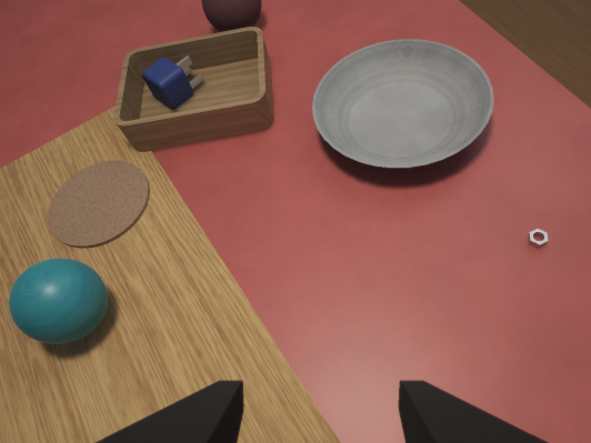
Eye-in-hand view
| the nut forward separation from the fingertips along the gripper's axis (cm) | 24.7 |
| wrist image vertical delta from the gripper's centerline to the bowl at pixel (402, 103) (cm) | up by 10.2 |
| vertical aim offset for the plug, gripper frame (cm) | up by 12.5 |
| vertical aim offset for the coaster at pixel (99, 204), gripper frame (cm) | up by 0.7 |
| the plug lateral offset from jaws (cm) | left by 15.1 |
